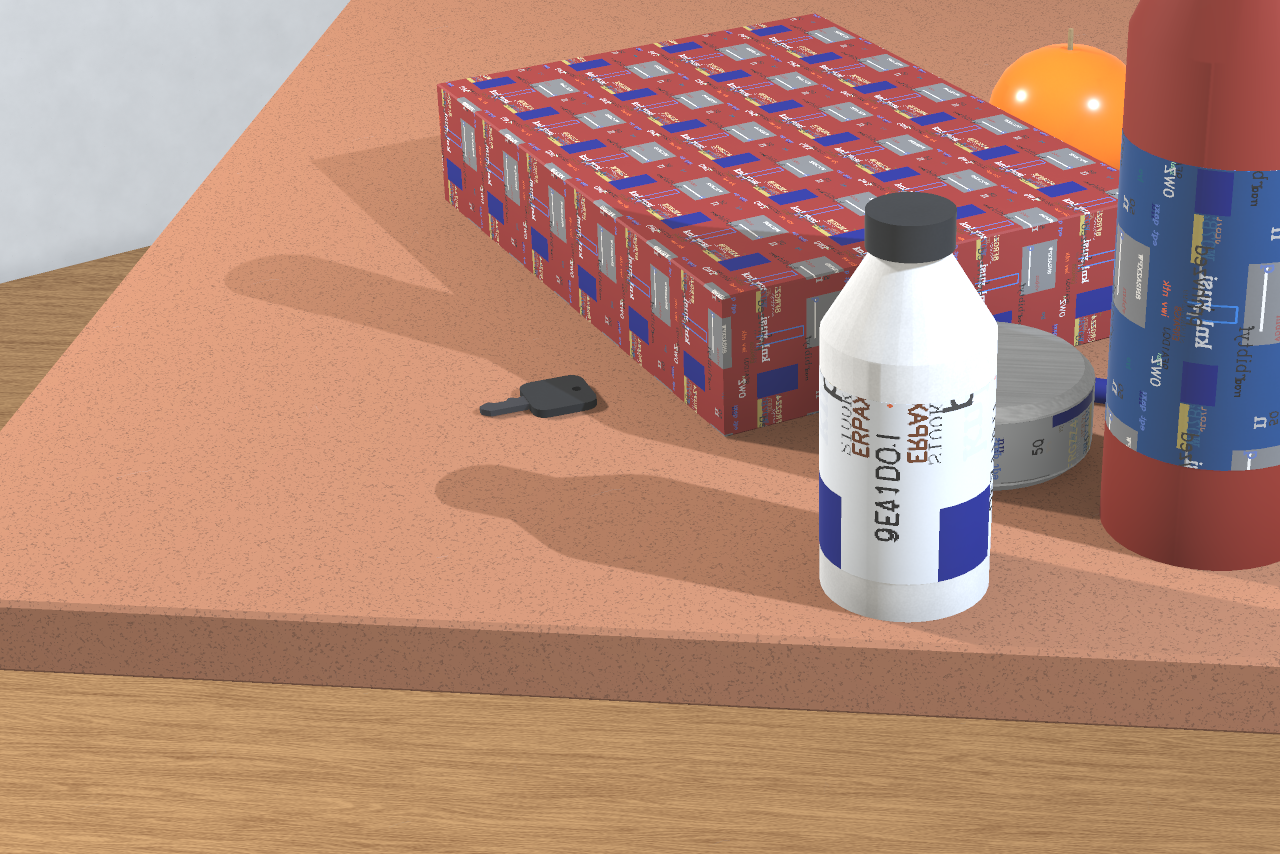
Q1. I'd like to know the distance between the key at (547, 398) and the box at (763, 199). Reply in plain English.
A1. Measured in 3D, the distance from the key at (547, 398) to the box at (763, 199) is 5.0 in.

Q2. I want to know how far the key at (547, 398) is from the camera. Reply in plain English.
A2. In camera coordinates, the key at (547, 398) has a depth of 39.0 in.

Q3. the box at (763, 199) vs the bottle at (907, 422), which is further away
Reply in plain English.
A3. Between the box at (763, 199) and the bottle at (907, 422), the more distant from the lens is the box.

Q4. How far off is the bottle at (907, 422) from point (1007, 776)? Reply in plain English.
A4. The estimated distance from the bottle at (907, 422) to point (1007, 776) is 63.7 in.

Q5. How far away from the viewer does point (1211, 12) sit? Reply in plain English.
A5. The z-distance from the camera to point (1211, 12) is 30.6 in.

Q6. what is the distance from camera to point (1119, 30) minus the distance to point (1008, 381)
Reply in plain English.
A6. Subtracting the depth of point (1008, 381) from that of point (1119, 30) gives 18.9 in.

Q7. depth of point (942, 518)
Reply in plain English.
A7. Seen from the camera, point (942, 518) lies at a depth of 32.2 in.

